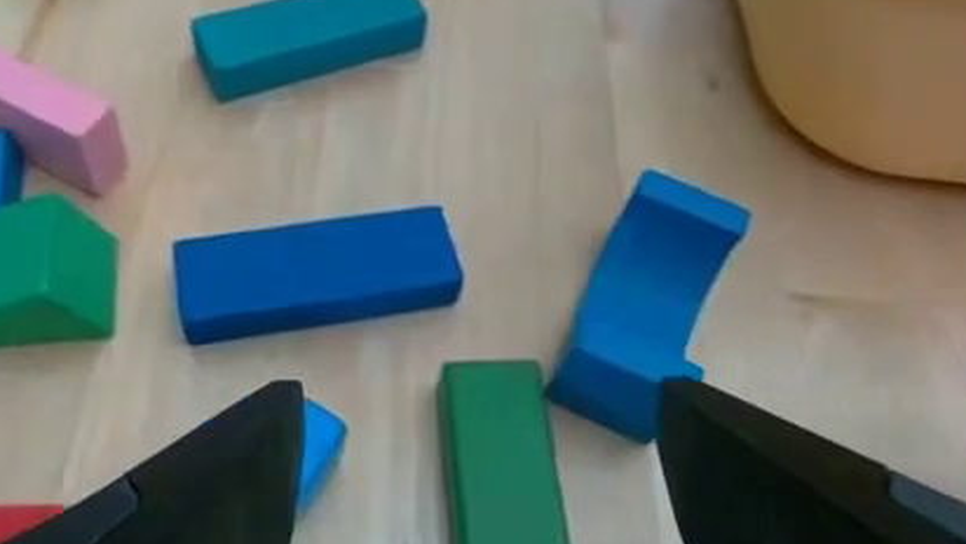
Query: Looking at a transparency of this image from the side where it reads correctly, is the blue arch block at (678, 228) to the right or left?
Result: right
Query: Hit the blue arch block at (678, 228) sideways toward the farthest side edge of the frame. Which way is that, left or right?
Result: left
